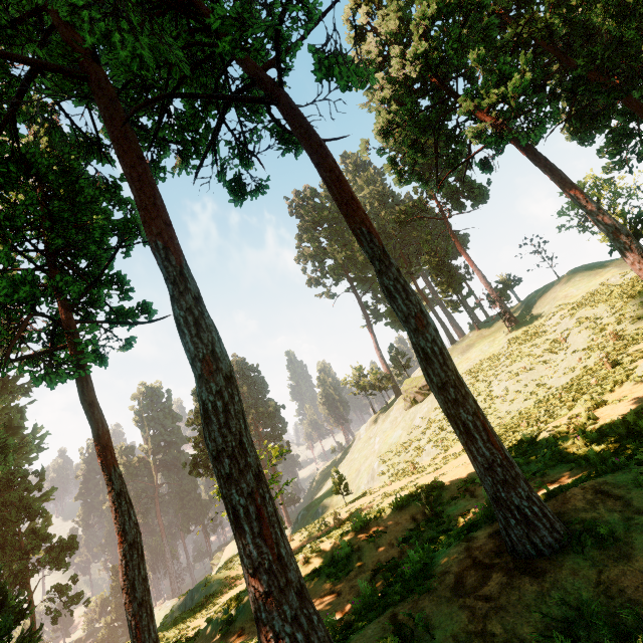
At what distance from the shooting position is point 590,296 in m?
27.7

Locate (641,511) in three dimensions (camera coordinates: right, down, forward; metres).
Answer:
(4.92, 2.93, 4.95)

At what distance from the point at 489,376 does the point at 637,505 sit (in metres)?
27.5

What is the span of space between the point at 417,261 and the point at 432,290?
14470 millimetres

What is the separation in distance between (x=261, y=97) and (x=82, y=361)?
8.56 m

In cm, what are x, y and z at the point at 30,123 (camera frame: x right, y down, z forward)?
(-1337, -912, 1477)

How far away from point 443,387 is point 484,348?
37.0 m

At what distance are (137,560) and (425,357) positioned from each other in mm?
9710

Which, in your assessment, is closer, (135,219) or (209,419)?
(209,419)

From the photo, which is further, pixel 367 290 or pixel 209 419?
pixel 367 290

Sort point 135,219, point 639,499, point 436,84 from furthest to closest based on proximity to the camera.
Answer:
point 436,84, point 135,219, point 639,499

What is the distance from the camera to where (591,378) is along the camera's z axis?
15484mm

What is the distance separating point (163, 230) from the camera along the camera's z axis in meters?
6.69

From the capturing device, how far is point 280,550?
5059 millimetres

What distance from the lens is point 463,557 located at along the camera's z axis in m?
5.84

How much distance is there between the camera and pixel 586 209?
15.9 m

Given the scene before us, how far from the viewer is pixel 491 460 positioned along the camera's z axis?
5277 millimetres

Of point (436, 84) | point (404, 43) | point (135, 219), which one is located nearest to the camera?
point (135, 219)

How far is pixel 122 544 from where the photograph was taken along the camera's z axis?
8.98 m

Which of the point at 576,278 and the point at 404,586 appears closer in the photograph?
the point at 404,586

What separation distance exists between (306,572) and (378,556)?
3092 millimetres

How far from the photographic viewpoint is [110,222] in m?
14.5

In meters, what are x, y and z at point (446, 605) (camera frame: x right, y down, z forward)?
(1.84, 4.17, 4.73)
